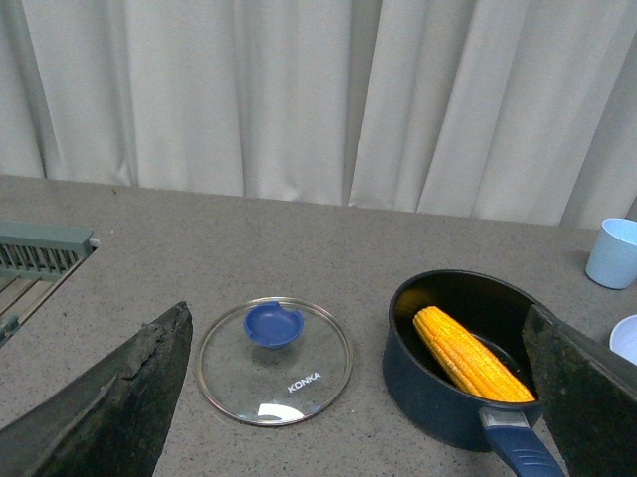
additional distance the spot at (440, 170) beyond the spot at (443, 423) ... 328 millimeters
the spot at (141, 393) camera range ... 74 millimeters
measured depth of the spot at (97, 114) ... 687 millimeters
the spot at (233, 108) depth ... 659 millimeters
